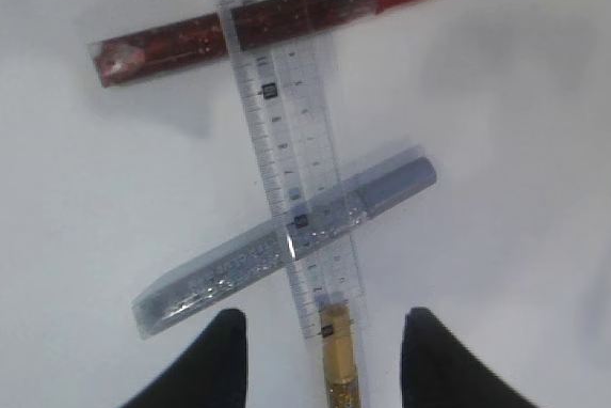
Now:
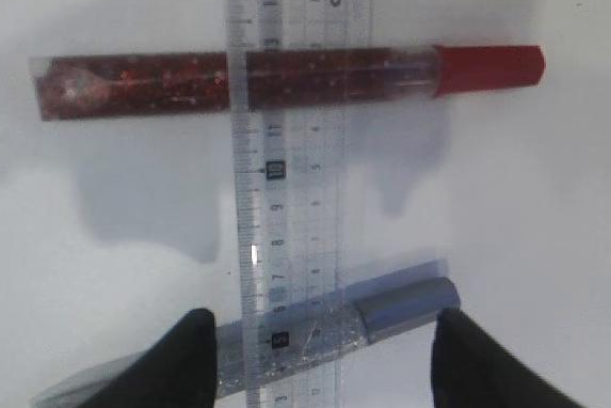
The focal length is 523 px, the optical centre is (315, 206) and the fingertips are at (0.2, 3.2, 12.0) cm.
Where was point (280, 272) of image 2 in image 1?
[290, 168]
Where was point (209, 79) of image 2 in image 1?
[209, 32]
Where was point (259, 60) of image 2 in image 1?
[241, 11]
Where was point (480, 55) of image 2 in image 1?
out of view
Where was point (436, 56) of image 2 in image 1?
out of view
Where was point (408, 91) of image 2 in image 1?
[356, 12]
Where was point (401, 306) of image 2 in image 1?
[390, 182]
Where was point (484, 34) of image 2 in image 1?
out of view
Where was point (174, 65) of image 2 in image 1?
[183, 28]
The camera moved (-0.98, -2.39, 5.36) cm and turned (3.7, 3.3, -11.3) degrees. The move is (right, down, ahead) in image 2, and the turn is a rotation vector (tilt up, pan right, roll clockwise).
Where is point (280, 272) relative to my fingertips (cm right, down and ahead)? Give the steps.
Match in image 1: (290, 168)
Lens distortion: small
Without the rotation = (290, 168) rotated by (-3.7, -3.3, 11.3) degrees = (265, 194)
Shift in y = 194 − 272 = -78 px
Pixels from centre = 194 − 206 = -12 px
Depth = (focal length × move down − pixels from centre × move ahead) / shift = (523 × (-2.39) − (-12) × 5.36) / (-78) = (-1249.97 − (-64.32)) / (-78) = -1185.65 / (-78) = 15.2 cm
Right of the camera = (x − centre x) × depth / focal length = (280 − 315) × 15.2 / 523 = -1.0 cm
Down from the camera = (y − centre y) × depth / focal length = (272 − 206) × 15.2 / 523 = 1.9 cm
From the fingertips = (right, down, depth) − fingertips = (-1.0, 1.9, 15.2) − (0.2, 3.2, 12.0) = (-1.2, -1.3, 3.2) cm
Between the fingers? no
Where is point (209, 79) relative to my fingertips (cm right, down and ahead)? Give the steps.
Match in image 1: (209, 32)
Lens distortion: small
Without the rotation = (209, 32) rotated by (-3.7, -3.3, 11.3) degrees = (213, 47)
Shift in y = 47 − 79 = -32 px
Pixels from centre = 47 − 206 = -159 px
Depth = (focal length × move down − pixels from centre × move ahead) / shift = (523 × (-2.39) − (-159) × 5.36) / (-32) = (-1249.97 − (-852.24)) / (-32) = -397.73 / (-32) = 12.4 cm
Right of the camera = (x − centre x) × depth / focal length = (209 − 315) × 12.4 / 523 = -2.5 cm
Down from the camera = (y − centre y) × depth / focal length = (79 − 206) × 12.4 / 523 = -3.0 cm
From the fingertips = (right, down, depth) − fingertips = (-2.5, -3.0, 12.4) − (0.2, 3.2, 12.0) = (-2.7, -6.2, 0.4) cm
Between the fingers? no
